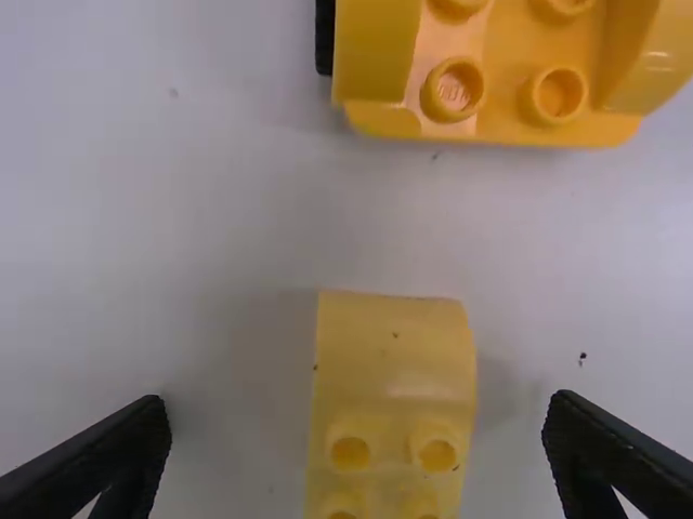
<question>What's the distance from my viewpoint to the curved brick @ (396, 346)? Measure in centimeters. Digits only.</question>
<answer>8.1</answer>
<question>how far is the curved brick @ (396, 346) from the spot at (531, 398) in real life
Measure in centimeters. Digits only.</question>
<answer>4.6</answer>
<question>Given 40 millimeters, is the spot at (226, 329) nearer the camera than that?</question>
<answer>no</answer>
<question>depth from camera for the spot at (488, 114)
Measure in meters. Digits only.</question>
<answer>0.069</answer>
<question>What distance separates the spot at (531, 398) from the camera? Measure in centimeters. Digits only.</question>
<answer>10.4</answer>
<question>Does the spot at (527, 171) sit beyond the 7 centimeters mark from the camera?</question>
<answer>yes</answer>
